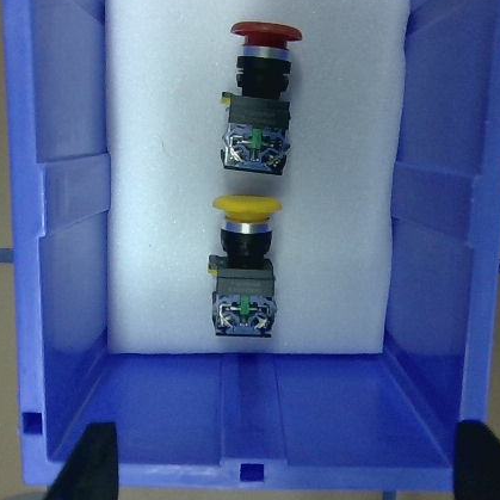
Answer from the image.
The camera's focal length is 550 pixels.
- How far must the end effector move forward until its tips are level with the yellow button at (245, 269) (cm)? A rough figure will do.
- Roughly 15 cm
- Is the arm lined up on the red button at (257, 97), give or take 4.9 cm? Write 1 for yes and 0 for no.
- 0
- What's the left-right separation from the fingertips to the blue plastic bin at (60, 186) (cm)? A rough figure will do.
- 10 cm left
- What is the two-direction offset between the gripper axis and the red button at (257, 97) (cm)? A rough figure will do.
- 1 cm left and 12 cm up
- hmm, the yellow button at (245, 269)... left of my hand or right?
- Left
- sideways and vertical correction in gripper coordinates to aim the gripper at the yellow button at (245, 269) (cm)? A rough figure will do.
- 1 cm left and 2 cm up
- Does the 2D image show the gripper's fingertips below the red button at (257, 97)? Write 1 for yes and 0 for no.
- 1
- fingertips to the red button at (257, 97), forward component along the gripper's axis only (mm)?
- Roughly 144 mm
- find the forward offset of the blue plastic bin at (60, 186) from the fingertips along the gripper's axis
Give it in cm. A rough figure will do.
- Roughly 10 cm
